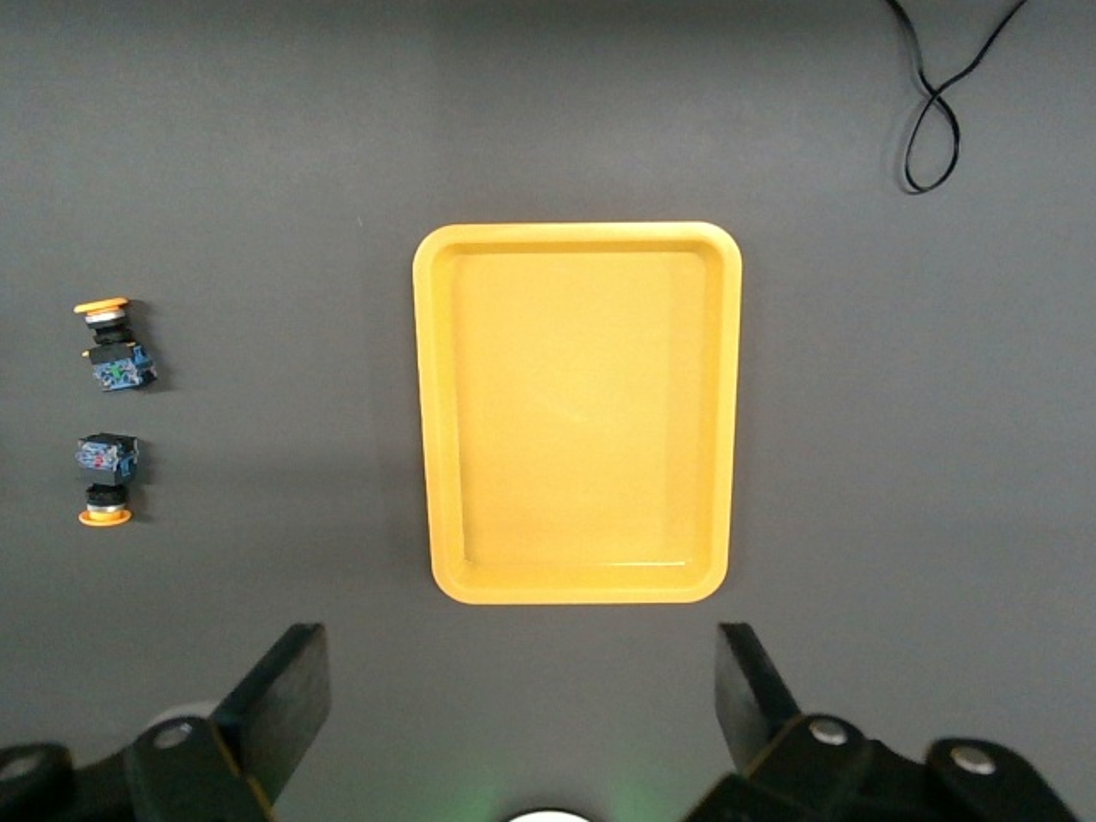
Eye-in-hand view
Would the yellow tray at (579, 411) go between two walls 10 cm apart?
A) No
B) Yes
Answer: A) No
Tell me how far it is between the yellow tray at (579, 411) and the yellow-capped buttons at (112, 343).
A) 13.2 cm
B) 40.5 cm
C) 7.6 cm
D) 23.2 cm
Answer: B) 40.5 cm
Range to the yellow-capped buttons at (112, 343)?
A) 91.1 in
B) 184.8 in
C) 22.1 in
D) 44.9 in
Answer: C) 22.1 in
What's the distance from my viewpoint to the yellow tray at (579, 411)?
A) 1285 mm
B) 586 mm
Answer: B) 586 mm
